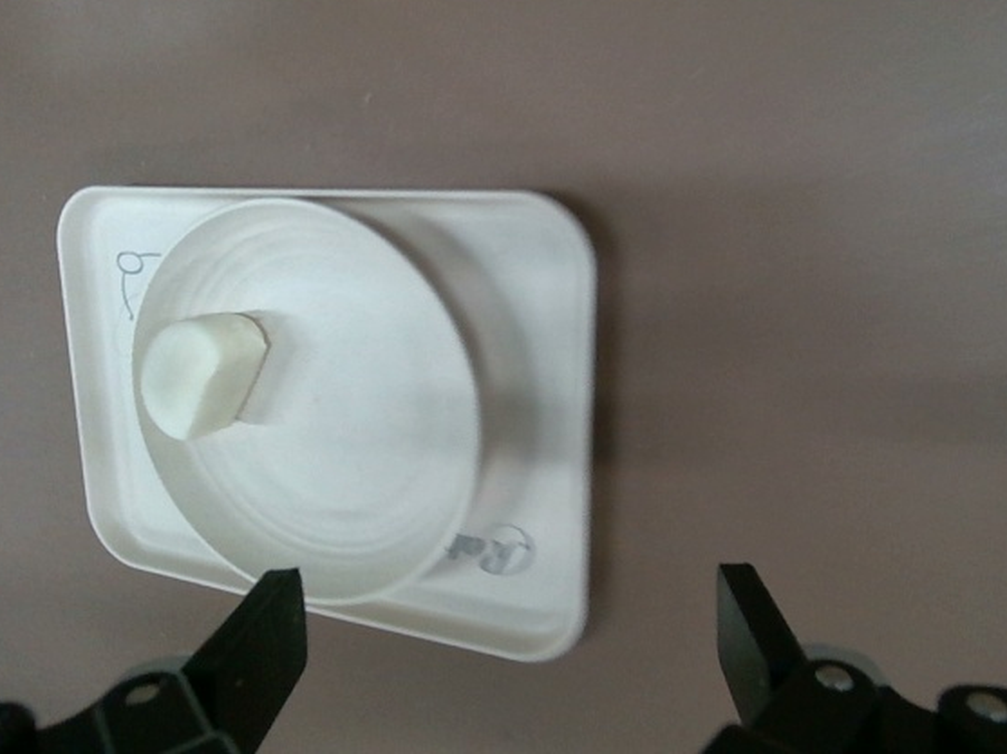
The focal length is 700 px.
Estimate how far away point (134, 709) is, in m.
0.099
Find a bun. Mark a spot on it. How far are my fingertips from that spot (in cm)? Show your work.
Where the fingertips would meet: pixel (511, 577), depth ≈ 16.4 cm
Bun: pixel (203, 377), depth ≈ 33.6 cm
Ahead = object depth - fingertip depth = 33.6 - 16.4 = 17.2 cm
Right of the fingertips ≈ -16.0 cm
Down from the fingertips ≈ -3.4 cm
Distance = √(ahead² + right² + down²) = √(17.2² + (-16.0)² + (-3.4)²) = 23.7 cm
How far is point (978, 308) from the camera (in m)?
0.254
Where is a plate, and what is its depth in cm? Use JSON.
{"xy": [364, 438], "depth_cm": 34.9}
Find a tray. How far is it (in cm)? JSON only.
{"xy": [550, 340], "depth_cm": 30.8}
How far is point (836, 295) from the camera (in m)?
0.270
